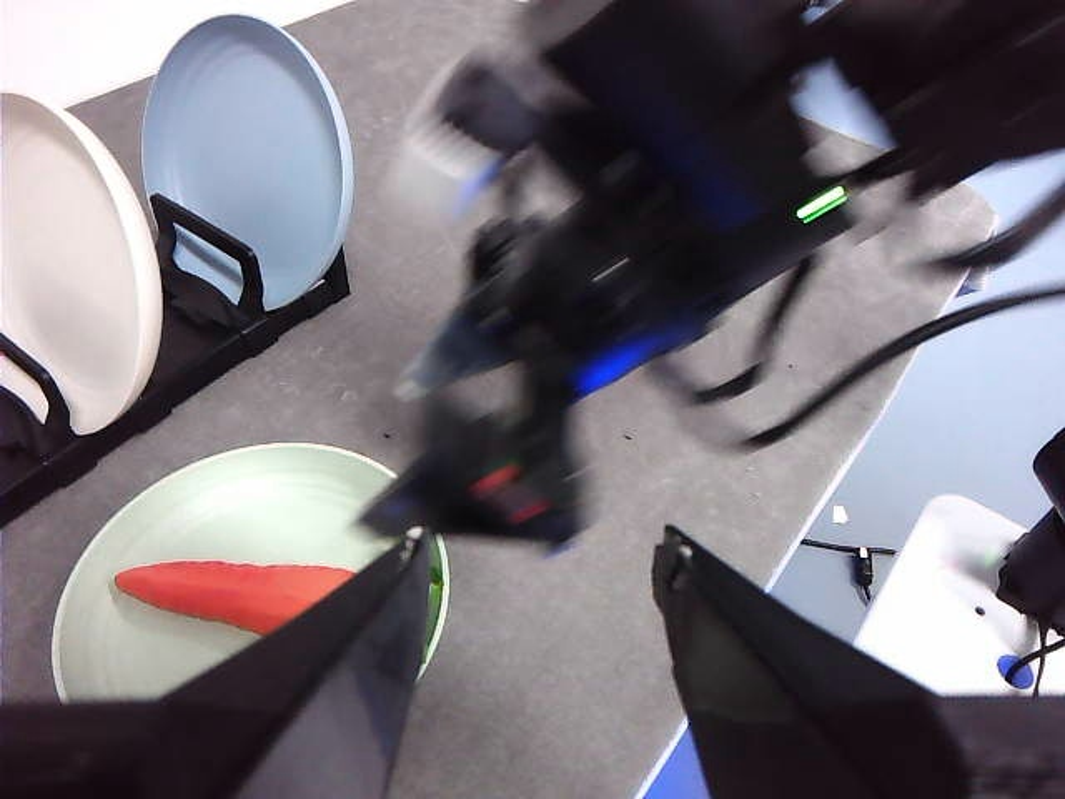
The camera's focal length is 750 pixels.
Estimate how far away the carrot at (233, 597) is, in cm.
38.7
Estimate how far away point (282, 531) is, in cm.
44.8
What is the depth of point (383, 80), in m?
0.800
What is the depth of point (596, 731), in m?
0.391
